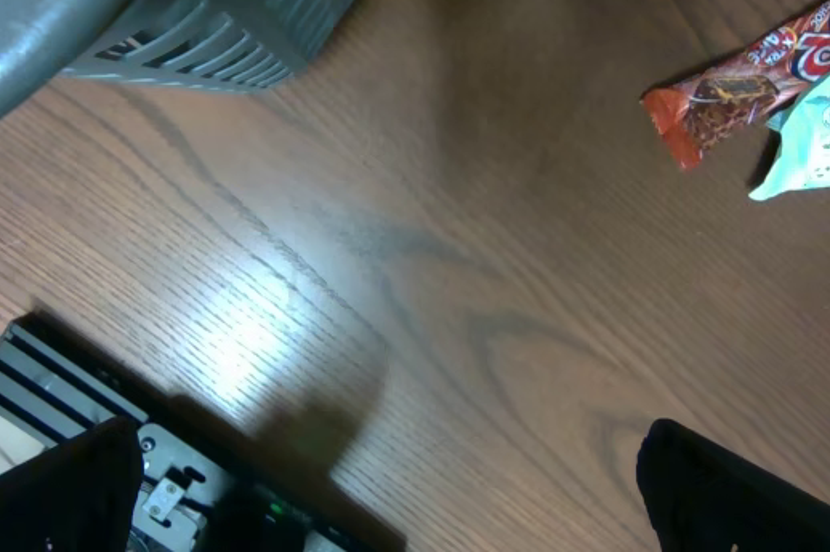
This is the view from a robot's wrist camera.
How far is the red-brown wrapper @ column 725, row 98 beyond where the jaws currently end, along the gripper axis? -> Around 246 millimeters
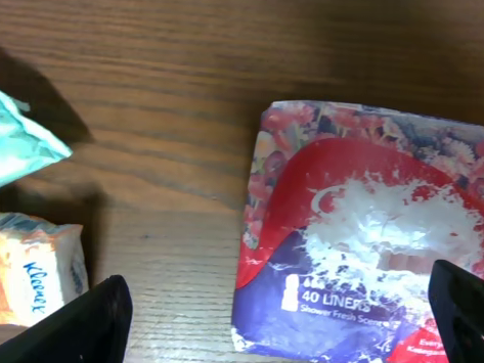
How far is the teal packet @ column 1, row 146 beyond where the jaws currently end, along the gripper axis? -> Around 88 millimeters
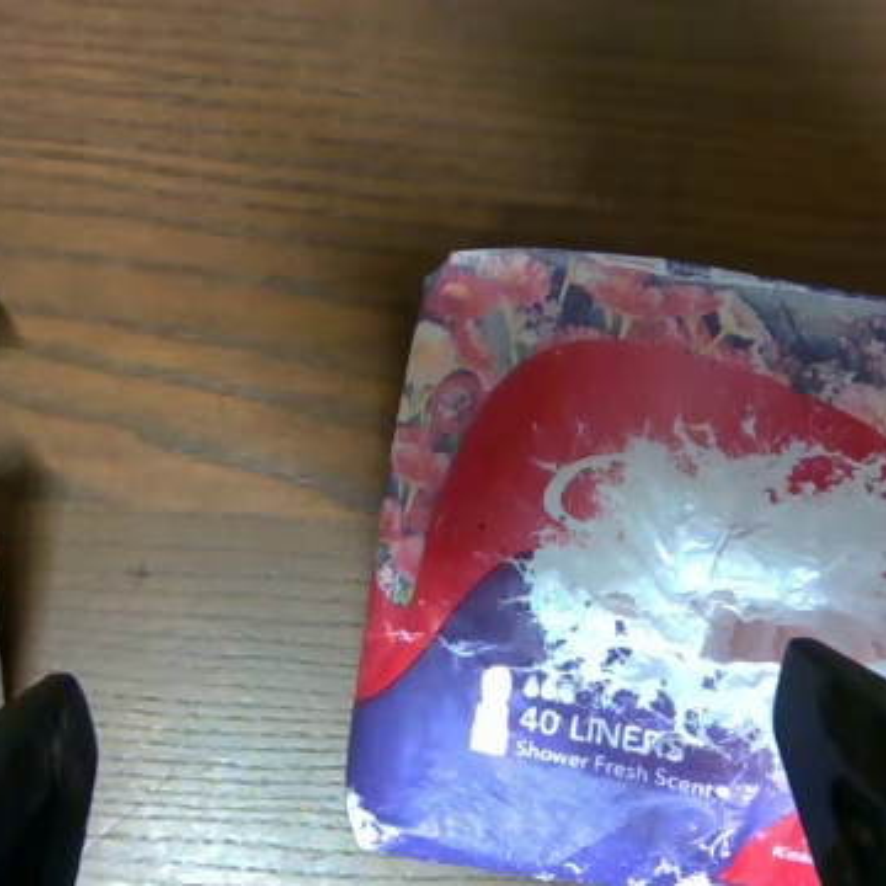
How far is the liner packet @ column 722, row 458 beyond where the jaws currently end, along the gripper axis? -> Around 61 millimeters
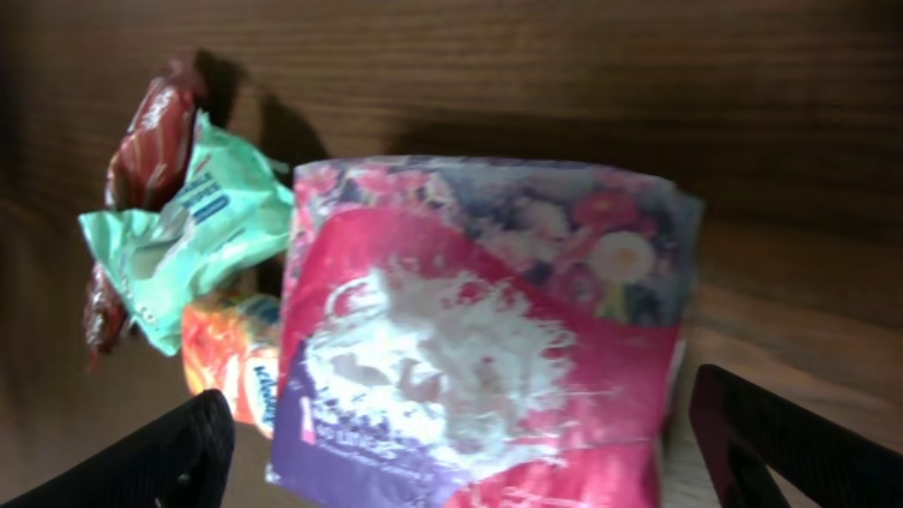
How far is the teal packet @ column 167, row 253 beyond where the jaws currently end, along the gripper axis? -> Around 115 millimeters
